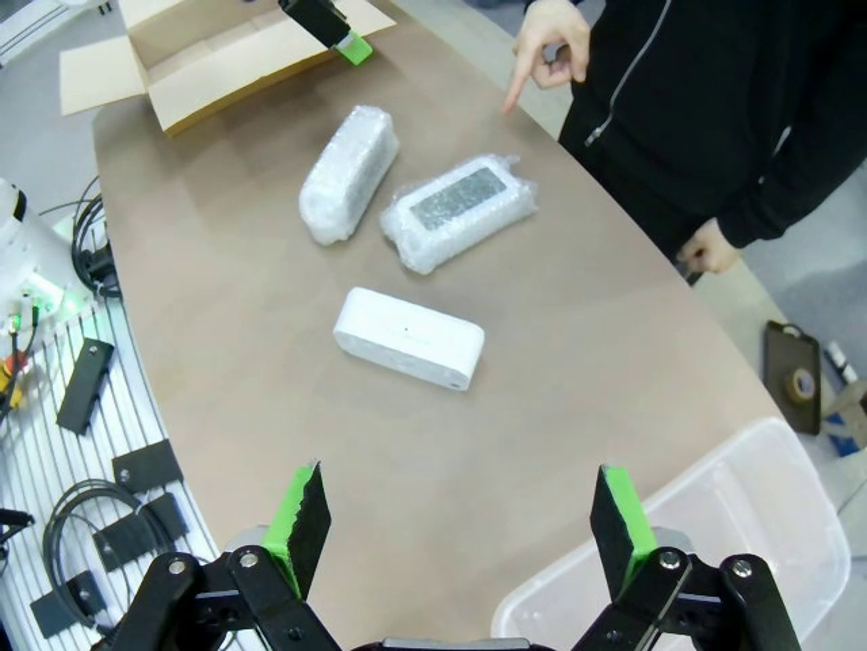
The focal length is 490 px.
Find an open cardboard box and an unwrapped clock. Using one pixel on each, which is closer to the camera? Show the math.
Open cardboard box: pixel (205, 46), depth ≈ 73.2 cm
Unwrapped clock: pixel (409, 338), depth ≈ 43.3 cm
Comparison: 43.3 < 73.2
Answer: unwrapped clock
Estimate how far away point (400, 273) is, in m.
0.54
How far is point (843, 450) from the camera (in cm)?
130.0
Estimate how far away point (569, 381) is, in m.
0.49
